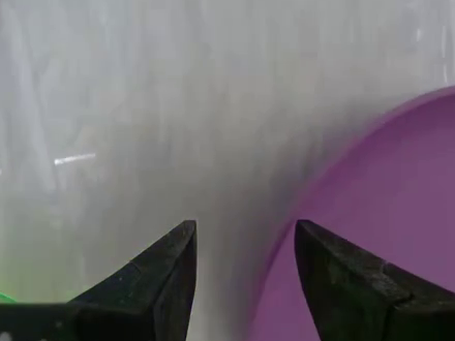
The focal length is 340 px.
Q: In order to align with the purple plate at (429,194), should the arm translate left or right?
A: right
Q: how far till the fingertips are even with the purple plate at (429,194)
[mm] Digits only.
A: 31
